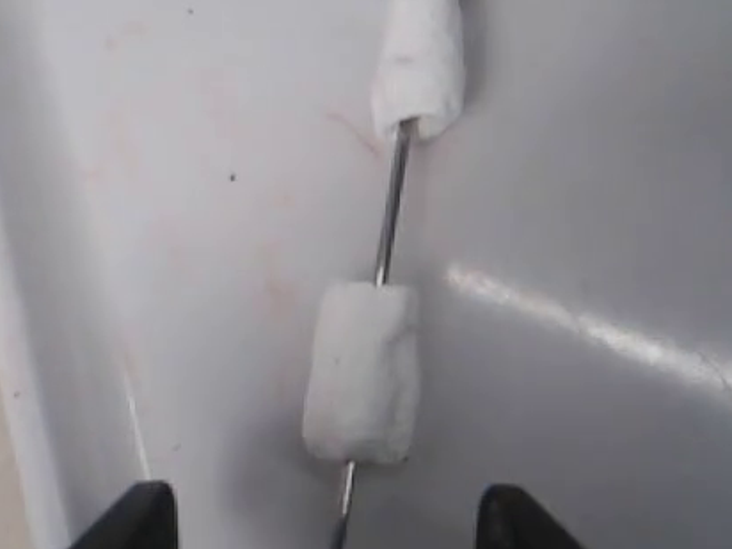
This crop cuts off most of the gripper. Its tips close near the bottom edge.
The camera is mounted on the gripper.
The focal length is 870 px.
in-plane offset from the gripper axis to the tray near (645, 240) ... 5.2 cm right, 3.2 cm up
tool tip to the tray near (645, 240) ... 7.3 cm
